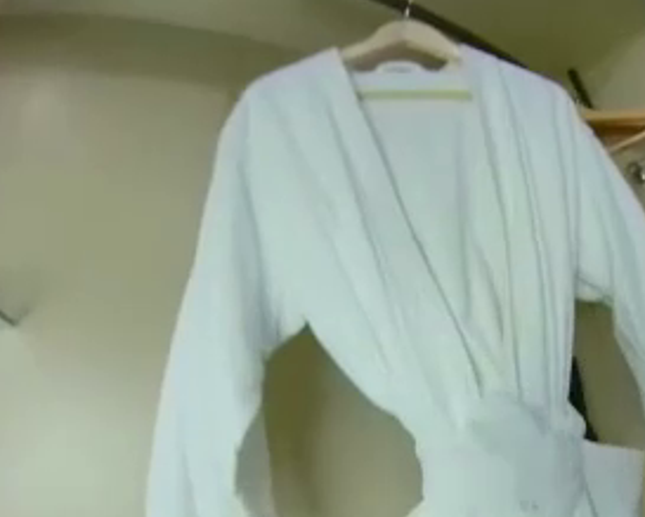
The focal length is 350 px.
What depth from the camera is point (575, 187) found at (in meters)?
0.354

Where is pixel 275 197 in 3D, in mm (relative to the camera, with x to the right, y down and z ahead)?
(-49, -64, 392)

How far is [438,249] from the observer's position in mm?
337

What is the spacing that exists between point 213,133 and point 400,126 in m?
0.369

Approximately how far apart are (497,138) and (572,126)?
124 mm

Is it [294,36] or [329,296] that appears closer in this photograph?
[329,296]

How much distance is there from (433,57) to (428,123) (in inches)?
6.56

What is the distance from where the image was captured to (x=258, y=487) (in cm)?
27.3

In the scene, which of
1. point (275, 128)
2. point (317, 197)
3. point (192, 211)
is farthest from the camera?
point (192, 211)

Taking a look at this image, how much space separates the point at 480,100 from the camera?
0.421 m

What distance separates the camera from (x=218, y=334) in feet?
1.042

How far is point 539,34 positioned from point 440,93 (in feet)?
1.862

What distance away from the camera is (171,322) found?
1.635ft

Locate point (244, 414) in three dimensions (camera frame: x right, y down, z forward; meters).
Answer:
(-0.069, 0.124, 0.282)

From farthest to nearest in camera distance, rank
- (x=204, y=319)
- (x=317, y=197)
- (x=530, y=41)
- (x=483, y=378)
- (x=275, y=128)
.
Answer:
(x=530, y=41) > (x=275, y=128) > (x=317, y=197) > (x=204, y=319) > (x=483, y=378)

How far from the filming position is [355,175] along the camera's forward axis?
38.5 cm

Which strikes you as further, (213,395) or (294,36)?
(294,36)

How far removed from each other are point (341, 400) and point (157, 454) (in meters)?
0.296

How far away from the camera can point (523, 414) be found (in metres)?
0.237

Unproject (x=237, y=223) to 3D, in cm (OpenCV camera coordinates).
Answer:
(-8.5, -3.6, 37.7)

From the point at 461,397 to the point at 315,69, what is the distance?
1.447 ft

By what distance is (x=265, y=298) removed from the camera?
350 mm

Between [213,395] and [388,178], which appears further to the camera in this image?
[388,178]
